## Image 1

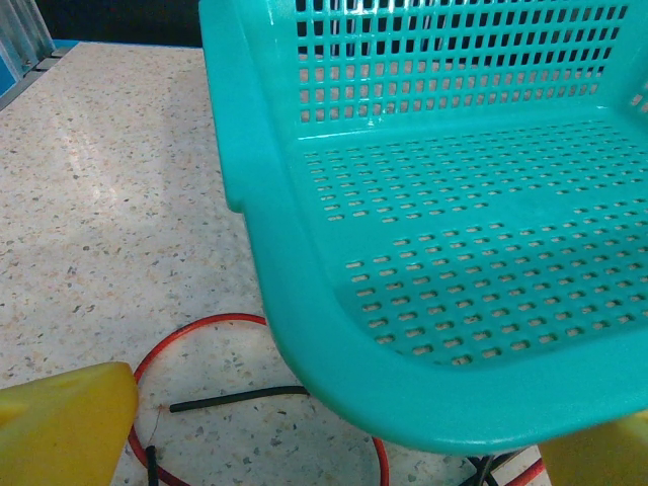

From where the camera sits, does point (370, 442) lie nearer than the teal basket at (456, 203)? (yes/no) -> Yes
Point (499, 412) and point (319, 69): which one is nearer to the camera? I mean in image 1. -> Point (499, 412)
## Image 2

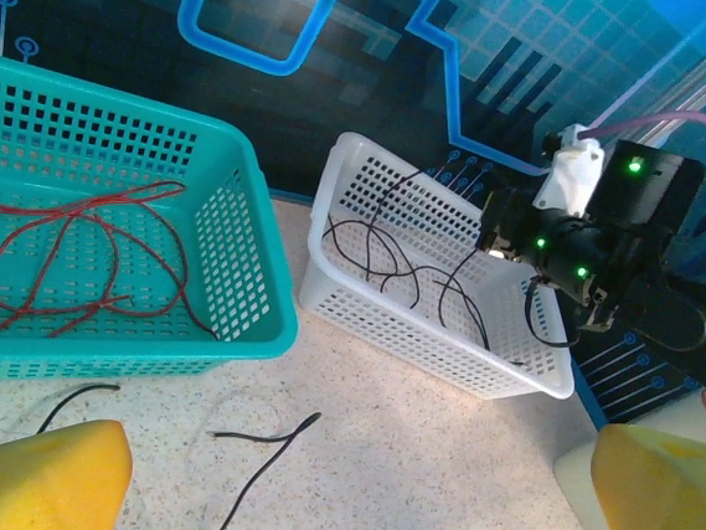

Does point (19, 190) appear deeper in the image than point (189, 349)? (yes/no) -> Yes
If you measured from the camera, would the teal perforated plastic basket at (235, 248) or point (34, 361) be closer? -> Point (34, 361)
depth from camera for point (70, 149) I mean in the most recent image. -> 435 millimeters
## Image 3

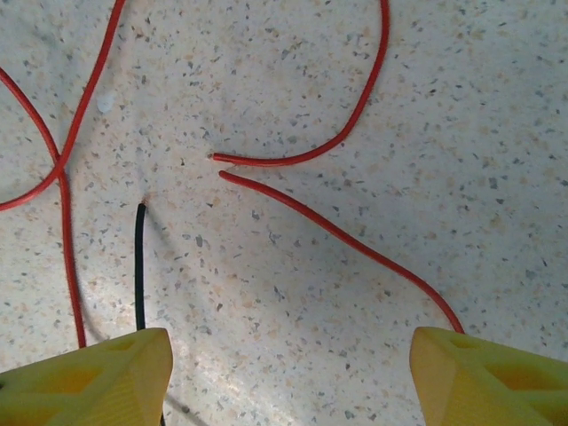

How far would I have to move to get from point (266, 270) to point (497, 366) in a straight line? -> 92 millimeters
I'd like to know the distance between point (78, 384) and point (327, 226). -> 98 millimeters
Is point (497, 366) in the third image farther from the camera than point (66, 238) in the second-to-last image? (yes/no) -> No
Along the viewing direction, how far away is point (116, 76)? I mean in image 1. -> 343 millimeters
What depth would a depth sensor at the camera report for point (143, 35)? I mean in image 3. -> 147 millimeters
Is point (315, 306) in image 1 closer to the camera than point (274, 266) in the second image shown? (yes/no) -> Yes
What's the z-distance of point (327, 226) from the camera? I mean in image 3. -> 143 millimeters
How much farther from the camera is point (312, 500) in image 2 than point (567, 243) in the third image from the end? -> 183 millimeters
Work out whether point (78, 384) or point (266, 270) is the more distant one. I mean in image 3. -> Point (266, 270)
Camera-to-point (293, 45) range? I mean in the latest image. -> 143 millimeters
